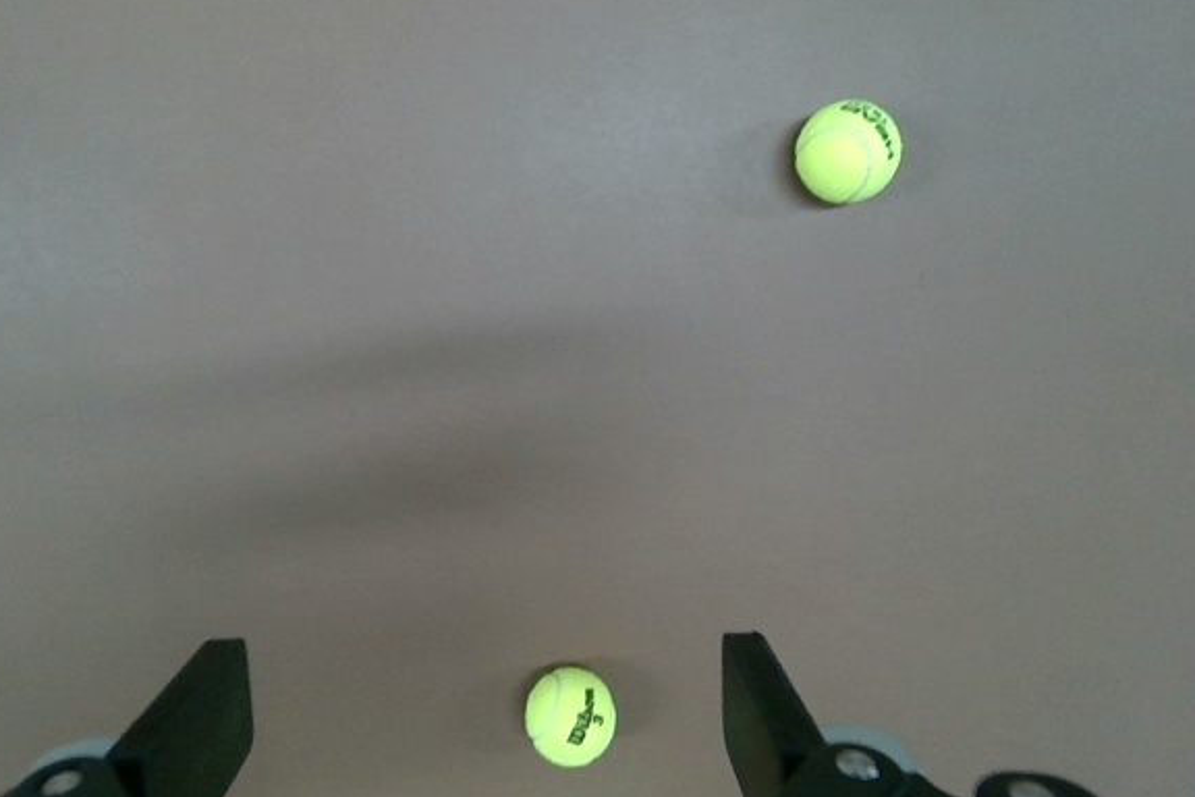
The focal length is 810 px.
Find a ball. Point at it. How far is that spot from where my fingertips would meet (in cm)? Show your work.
Where the fingertips would meet: at (487, 646), depth ≈ 16.4 cm
Ball: at (851, 144), depth ≈ 51.0 cm
Forward = object depth − fingertip depth = 51.0 − 16.4 = 34.6 cm
Right of the fingertips ≈ 20.9 cm
Down from the fingertips ≈ -19.4 cm
Straight-line distance = √(forward² + right² + down²) = √(34.6² + 20.9² + (-19.4)²) = 44.8 cm
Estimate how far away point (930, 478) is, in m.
0.60
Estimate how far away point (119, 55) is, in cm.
56.2
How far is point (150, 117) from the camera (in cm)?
56.9
